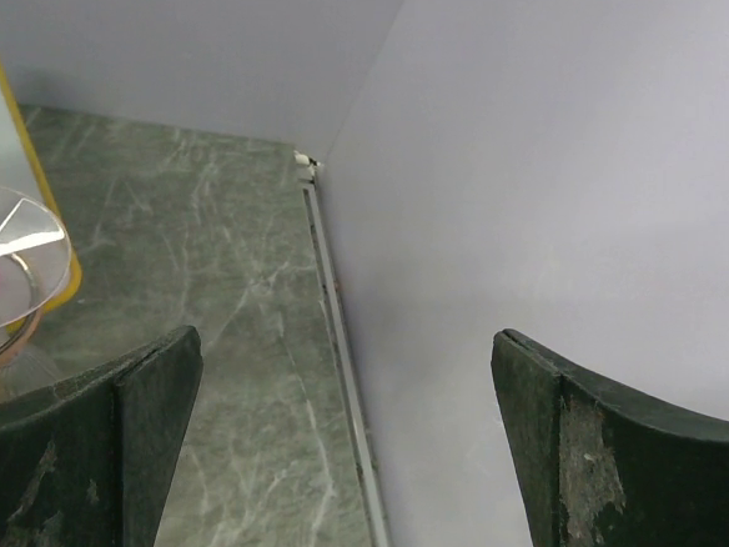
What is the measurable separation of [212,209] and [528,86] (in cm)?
40.4

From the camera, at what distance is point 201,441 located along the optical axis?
1.546ft

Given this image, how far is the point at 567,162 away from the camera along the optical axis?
0.346m

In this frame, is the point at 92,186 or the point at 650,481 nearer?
the point at 650,481

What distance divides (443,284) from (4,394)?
347mm

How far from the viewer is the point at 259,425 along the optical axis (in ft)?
1.643

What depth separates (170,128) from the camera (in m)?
0.662

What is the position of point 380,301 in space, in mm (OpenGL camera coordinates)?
(18, -33, -579)

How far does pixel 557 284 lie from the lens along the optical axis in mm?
350

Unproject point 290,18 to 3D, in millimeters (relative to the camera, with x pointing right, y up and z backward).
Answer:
(-84, 290, -556)

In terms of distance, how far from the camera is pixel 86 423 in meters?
0.090

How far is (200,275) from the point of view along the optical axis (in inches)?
22.26

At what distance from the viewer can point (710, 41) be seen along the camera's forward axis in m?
0.262

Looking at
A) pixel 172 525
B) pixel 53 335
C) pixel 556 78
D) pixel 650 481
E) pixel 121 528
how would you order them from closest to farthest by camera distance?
pixel 650 481 < pixel 121 528 < pixel 556 78 < pixel 172 525 < pixel 53 335

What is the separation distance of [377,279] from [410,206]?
10.3cm

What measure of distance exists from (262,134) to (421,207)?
1.022 ft

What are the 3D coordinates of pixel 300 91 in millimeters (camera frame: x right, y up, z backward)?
(-85, 239, -646)

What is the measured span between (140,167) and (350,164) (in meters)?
0.268

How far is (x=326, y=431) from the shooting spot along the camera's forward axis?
0.526 m

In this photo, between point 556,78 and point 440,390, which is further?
point 440,390

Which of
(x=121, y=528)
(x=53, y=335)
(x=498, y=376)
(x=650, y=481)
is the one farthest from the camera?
(x=53, y=335)

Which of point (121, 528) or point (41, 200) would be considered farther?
point (41, 200)

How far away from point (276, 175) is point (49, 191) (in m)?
0.332
